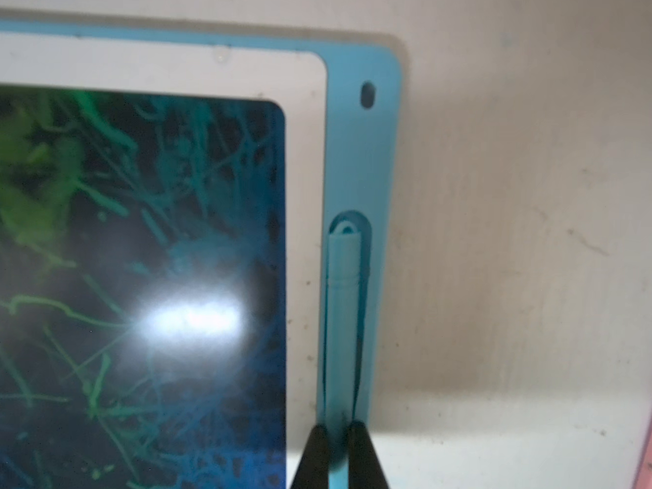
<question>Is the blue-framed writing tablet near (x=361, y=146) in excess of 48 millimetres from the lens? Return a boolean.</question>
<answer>True</answer>
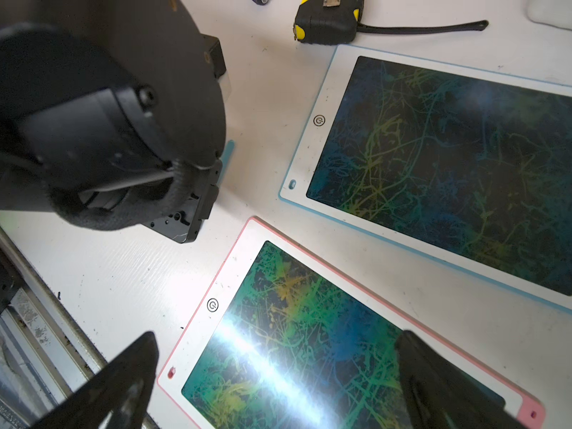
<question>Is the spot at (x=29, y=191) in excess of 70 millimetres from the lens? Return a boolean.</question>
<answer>True</answer>
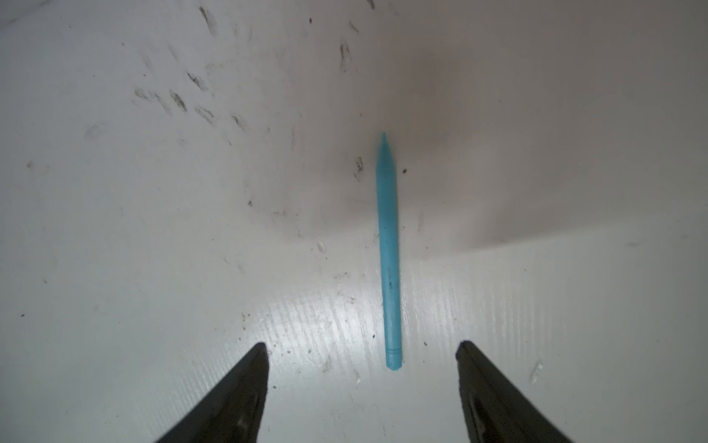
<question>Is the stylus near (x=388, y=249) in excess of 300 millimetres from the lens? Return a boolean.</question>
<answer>False</answer>
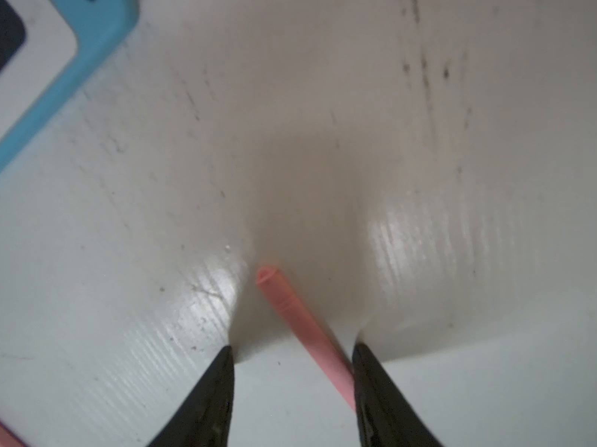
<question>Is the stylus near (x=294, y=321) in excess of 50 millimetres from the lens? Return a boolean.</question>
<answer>True</answer>
